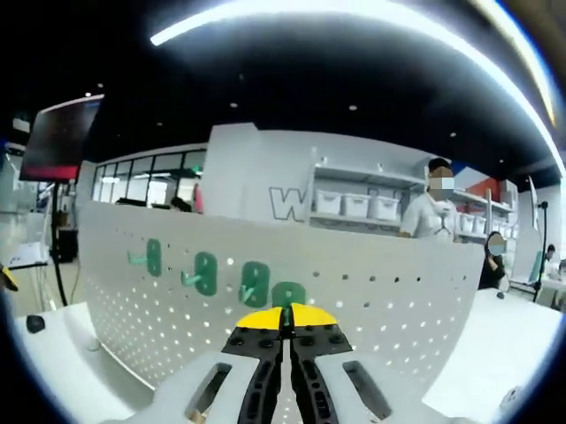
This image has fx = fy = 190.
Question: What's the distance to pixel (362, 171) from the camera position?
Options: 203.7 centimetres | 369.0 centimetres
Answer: 203.7 centimetres

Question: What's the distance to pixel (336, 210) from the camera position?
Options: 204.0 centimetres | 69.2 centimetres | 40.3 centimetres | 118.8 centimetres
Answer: 204.0 centimetres

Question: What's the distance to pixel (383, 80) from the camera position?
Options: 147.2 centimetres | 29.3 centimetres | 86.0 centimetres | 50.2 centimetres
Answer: 147.2 centimetres

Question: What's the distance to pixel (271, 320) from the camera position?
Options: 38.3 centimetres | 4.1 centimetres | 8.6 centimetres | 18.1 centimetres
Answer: 8.6 centimetres

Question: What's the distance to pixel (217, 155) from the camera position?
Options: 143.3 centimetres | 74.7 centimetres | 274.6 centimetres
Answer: 274.6 centimetres

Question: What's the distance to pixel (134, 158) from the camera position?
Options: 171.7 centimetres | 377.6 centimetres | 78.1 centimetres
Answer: 377.6 centimetres

